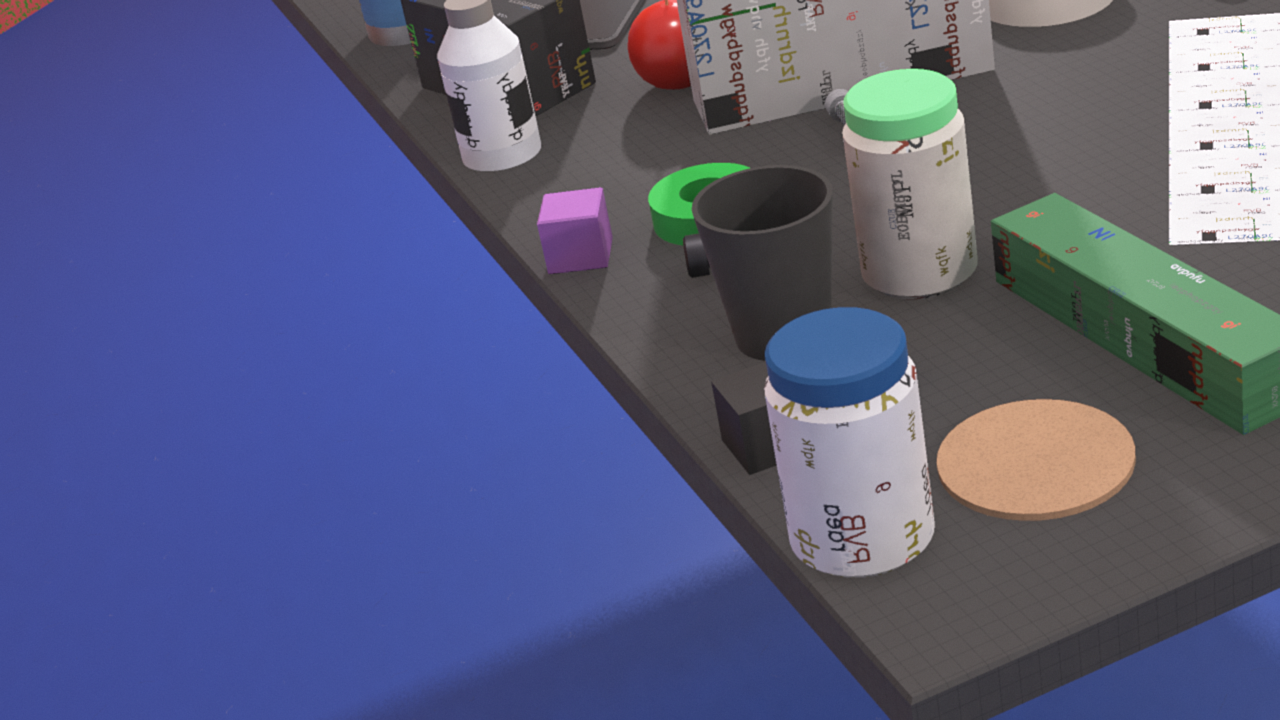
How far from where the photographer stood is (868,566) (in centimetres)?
93.0

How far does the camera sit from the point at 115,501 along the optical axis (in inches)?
93.04

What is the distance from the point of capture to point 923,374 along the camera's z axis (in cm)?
107.3

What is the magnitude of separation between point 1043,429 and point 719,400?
15.9 cm

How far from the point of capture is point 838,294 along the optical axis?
1.16 m

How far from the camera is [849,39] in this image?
133.6 cm

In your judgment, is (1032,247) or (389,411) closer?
(1032,247)

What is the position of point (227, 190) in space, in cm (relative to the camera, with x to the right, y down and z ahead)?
(-60.3, -24.8, 302.1)

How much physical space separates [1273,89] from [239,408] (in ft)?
4.97

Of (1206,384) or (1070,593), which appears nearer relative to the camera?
(1070,593)

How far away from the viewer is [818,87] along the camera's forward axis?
1.35 metres

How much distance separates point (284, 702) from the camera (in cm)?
200.6

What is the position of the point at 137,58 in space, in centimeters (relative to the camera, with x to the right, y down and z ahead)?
(-85.9, -51.6, 353.4)

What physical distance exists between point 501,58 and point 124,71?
2.32 metres

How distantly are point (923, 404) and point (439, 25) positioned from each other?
54.9 cm

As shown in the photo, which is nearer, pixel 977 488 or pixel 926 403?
pixel 977 488

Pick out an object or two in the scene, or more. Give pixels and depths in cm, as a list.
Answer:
- jar (909, 183): 109.2 cm
- coaster (1036, 459): 98.8 cm

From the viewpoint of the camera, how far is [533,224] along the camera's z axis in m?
1.29
